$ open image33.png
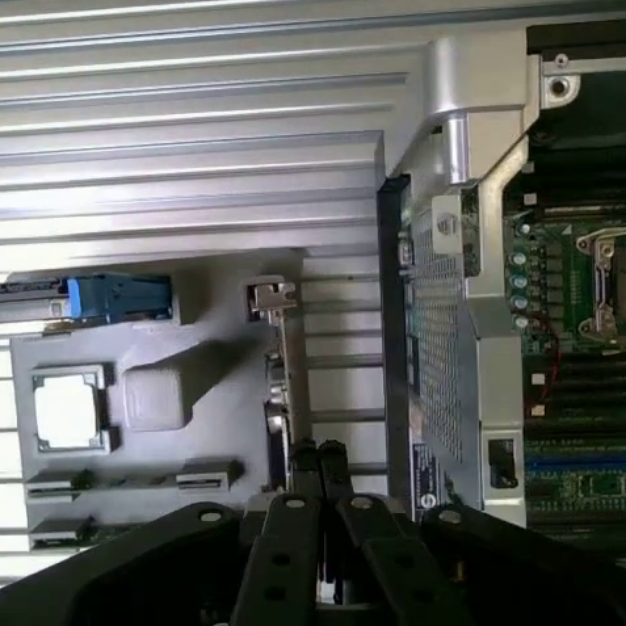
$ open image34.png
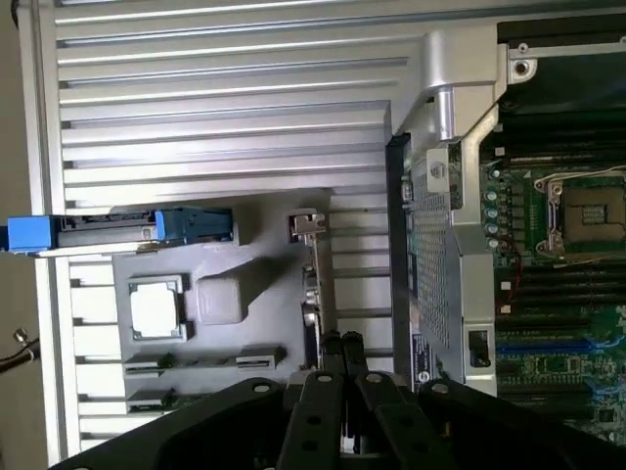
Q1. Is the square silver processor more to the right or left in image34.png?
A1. Left.

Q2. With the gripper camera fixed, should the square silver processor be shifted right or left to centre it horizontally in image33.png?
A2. Right.

